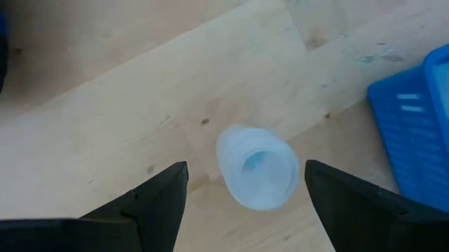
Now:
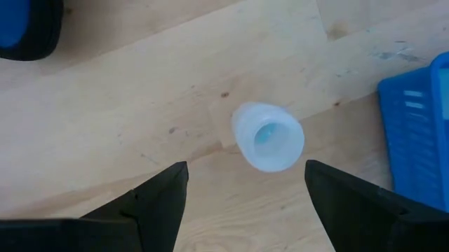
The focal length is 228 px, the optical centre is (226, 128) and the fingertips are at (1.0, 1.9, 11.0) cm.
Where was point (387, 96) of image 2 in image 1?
[379, 102]
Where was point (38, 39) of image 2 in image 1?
out of view
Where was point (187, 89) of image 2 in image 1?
[162, 120]
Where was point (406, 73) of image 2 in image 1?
[396, 74]
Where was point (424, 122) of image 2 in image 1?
[426, 126]
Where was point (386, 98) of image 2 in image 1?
[379, 103]
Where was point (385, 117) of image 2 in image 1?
[380, 123]
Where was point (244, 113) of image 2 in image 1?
[228, 140]
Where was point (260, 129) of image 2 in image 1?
[245, 159]
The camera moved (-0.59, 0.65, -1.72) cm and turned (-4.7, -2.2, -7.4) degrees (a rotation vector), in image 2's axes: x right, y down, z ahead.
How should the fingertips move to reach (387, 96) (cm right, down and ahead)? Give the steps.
Same point in image 1: (379, 102)
Lens distortion: small
Without the rotation = (379, 102) rotated by (4.7, 2.2, 7.4) degrees = (397, 103)
Shift in x = 397 − 387 = 10 px
Pixels from centre = 397 − 226 = 171 px
Depth = (focal length × move right − pixels from centre × move ahead) / shift = (228 × (-0.59) − 171 × (-1.72)) / 10 = (-134.52 − (-294.12)) / 10 = 159.6 / 10 = 16.0 cm
Right of the camera ≈ 11.5 cm
Down from the camera ≈ -2.2 cm
From the fingertips = (right, down, depth) − fingertips = (11.5, -2.2, 16.0) − (1.0, 1.9, 11.0) = (10.5, -4.1, 5.0) cm
Would the fingertips close on that exact spot? no
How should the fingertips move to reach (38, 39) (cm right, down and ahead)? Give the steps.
Same point in image 1: out of view, so can't triangulate
Depth ≈ 12.1 cm
Right of the camera = (x − centre x) × depth / focal length = (38 − 226) × 12.1 / 228 = -10.0 cm
Down from the camera = (y − centre y) × depth / focal length = (39 − 128) × 12.1 / 228 = -4.7 cm
From the fingertips = (right, down, depth) − fingertips = (-10.0, -4.7, 12.1) − (1.0, 1.9, 11.0) = (-11.0, -6.6, 1.1) cm
Would the fingertips close on that exact spot? no
